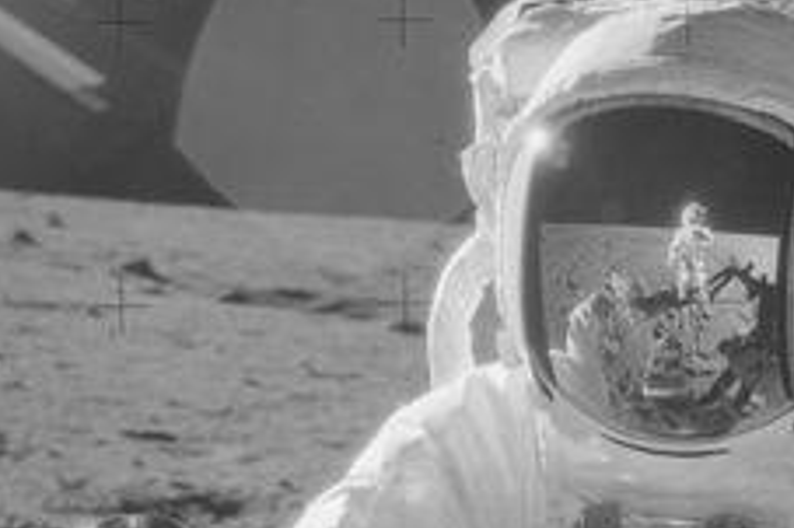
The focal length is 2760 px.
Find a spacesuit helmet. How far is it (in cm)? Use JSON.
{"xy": [704, 232], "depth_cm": 189.4}
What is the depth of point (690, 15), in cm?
190.8
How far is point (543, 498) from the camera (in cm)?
203.4
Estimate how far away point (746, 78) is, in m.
1.876
